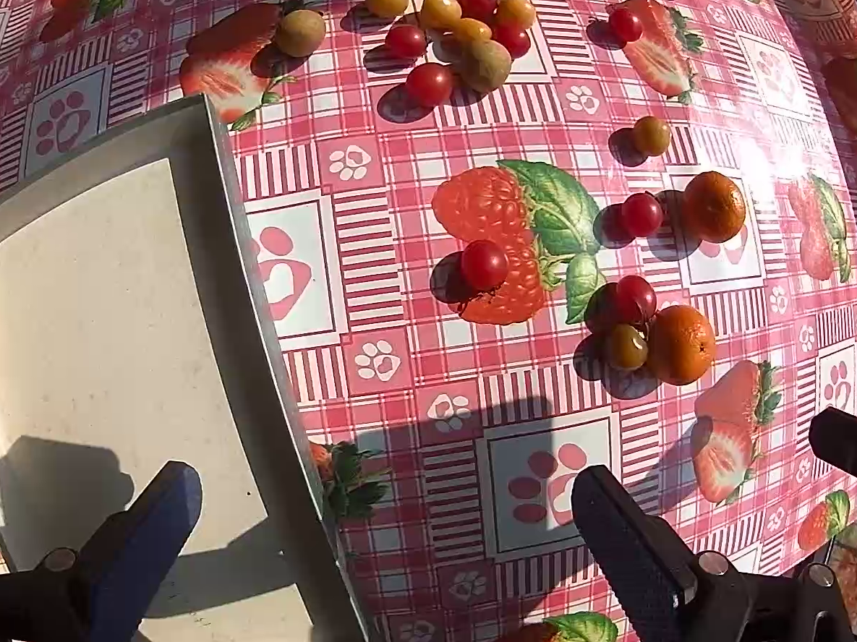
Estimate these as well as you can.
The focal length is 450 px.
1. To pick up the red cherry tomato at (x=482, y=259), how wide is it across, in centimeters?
It's about 2.1 cm across.
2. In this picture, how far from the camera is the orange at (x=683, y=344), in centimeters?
It's 17.2 cm away.
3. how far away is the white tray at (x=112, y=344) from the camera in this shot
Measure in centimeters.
20.2 cm, roughly.
